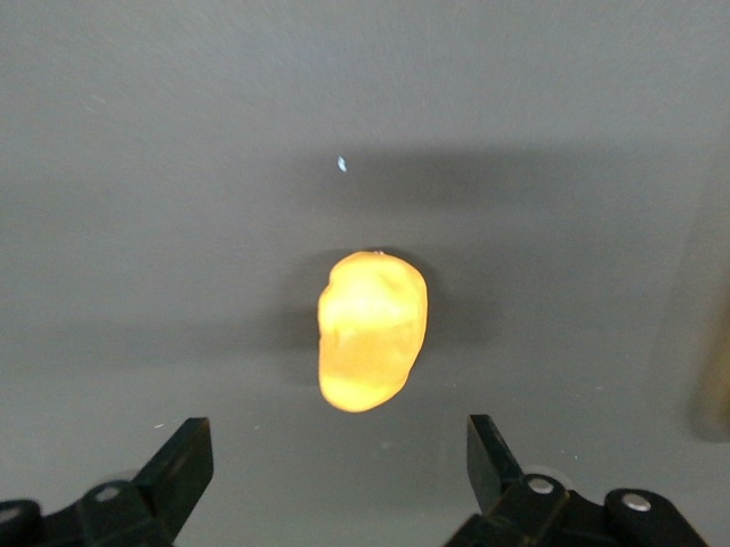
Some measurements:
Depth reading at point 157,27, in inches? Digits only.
8.2
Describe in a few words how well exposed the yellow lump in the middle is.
overexposed, with washed-out detail
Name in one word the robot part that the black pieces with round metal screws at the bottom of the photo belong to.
gripper
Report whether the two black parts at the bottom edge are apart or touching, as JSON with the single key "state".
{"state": "apart"}
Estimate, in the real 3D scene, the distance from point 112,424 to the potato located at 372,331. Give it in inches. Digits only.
8.2
